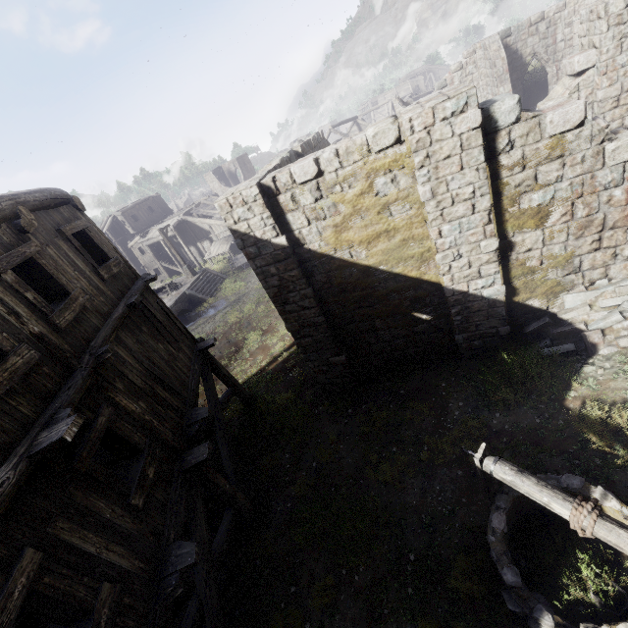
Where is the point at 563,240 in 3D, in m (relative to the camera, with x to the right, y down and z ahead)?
(5.73, -1.68, 7.20)

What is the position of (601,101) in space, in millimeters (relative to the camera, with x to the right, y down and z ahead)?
(8369, -6195, 9156)

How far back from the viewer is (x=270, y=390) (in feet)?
44.2

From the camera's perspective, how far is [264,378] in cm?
1469

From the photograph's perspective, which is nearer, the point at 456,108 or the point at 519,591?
the point at 519,591

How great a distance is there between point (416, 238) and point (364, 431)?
18.3ft

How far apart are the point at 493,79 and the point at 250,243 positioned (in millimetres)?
20062

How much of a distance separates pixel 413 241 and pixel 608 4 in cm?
800

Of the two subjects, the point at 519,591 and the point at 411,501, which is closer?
the point at 519,591

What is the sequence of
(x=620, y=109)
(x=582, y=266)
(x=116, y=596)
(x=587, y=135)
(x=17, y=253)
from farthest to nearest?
1. (x=620, y=109)
2. (x=582, y=266)
3. (x=587, y=135)
4. (x=17, y=253)
5. (x=116, y=596)

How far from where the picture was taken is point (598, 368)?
6805 mm

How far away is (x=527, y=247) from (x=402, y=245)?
2.86 metres

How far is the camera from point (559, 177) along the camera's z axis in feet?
21.2

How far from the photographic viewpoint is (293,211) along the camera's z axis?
7.87 m

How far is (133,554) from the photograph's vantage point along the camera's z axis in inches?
185

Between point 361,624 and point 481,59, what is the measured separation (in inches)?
1079

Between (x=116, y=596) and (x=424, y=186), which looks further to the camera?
(x=424, y=186)

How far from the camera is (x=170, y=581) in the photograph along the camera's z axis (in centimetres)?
474

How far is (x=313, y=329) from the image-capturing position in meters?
9.70

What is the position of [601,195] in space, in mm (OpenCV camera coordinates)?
(6012, -2468, 6555)

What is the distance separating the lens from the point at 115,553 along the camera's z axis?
176 inches

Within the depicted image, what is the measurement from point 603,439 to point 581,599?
2.55 metres

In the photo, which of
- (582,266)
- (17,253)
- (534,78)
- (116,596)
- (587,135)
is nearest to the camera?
(116,596)
